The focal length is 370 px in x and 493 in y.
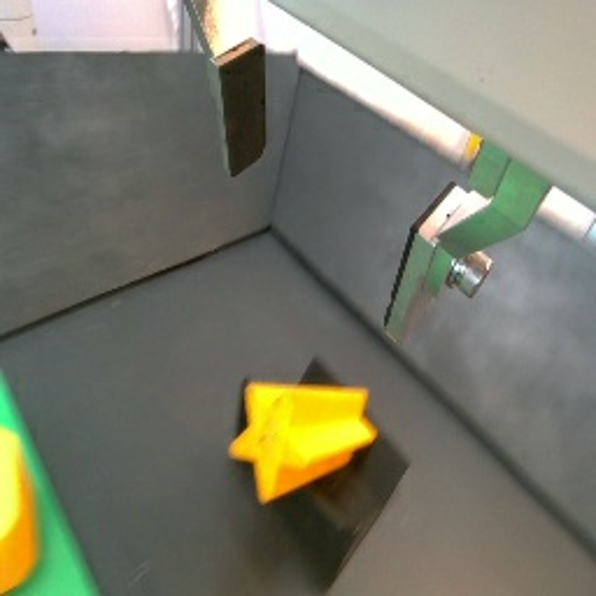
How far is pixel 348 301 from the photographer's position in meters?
0.495

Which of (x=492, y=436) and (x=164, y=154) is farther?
(x=164, y=154)

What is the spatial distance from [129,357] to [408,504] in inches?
11.74

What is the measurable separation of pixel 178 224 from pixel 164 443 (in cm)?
22.6

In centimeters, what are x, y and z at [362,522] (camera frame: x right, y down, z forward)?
(6.2, 14.4, 31.4)

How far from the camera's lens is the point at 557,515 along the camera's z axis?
364 millimetres

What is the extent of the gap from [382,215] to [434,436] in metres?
0.229

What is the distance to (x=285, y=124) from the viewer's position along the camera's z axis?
1.953ft

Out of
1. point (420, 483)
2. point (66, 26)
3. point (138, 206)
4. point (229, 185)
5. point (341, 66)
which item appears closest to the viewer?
point (420, 483)

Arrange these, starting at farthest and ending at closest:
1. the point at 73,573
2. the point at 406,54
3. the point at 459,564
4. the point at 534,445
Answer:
1. the point at 534,445
2. the point at 459,564
3. the point at 73,573
4. the point at 406,54

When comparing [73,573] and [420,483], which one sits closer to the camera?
[73,573]

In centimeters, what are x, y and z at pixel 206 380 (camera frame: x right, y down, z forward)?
(-8.9, 6.3, 38.1)

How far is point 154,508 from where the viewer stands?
0.963 feet

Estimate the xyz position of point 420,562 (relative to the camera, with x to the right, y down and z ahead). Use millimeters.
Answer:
(111, 169, 311)

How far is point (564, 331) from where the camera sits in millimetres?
395

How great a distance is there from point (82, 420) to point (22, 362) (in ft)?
0.275

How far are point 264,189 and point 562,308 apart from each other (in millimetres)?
403

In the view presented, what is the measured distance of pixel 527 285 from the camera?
0.418 meters

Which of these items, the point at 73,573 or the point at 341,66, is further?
the point at 341,66

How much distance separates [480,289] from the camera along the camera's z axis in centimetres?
43.5

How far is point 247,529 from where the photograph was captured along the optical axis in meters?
0.299

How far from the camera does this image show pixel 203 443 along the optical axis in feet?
1.105

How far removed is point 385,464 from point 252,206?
1.118 ft
